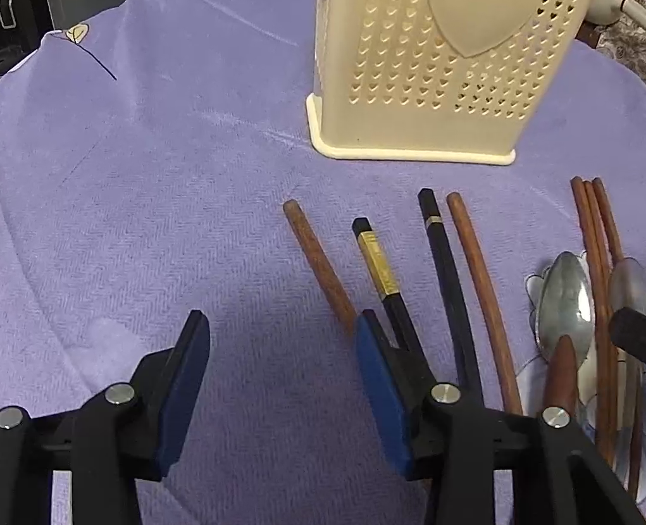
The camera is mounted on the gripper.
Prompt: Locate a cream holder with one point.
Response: [452, 38]

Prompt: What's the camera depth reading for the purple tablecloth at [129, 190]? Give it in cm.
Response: 17.7

